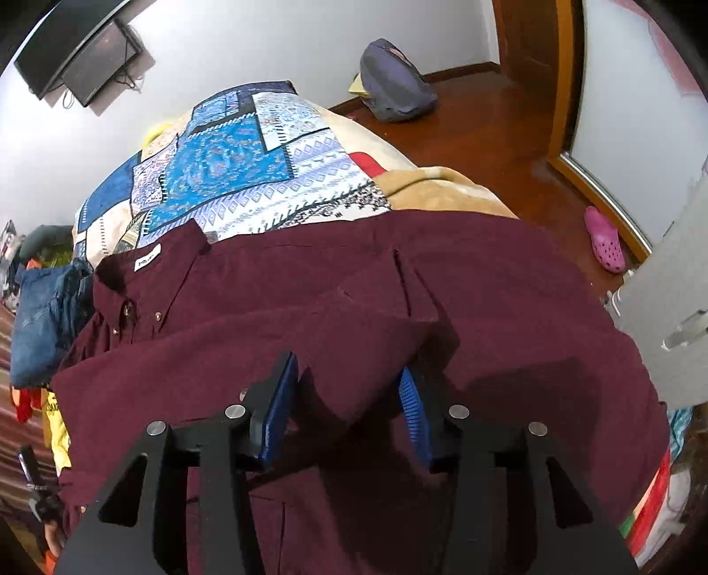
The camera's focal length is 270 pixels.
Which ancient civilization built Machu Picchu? The Inca
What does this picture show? A two-fingered gripper is at a maroon shirt spread out in a bedroom, with a blue and white patchwork bedspread behind it.
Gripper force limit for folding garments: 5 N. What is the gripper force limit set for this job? The gripper force limit is 5 N.
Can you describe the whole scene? A maroon button-up shirt is spread out in front of a black gripper with blue fingertips. Behind it is a bed with a blue and white patchwork cover, and a grey bag sits on the reddish-brown floor near the wall. A pink clog lies on the floor to the right, and jeans and other clothes are piled on the left.
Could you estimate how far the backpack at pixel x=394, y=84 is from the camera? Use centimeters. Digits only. 97.0
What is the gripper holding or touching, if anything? It seems to be touching the maroon shirt, with a raised fold of the fabric between its fingers.
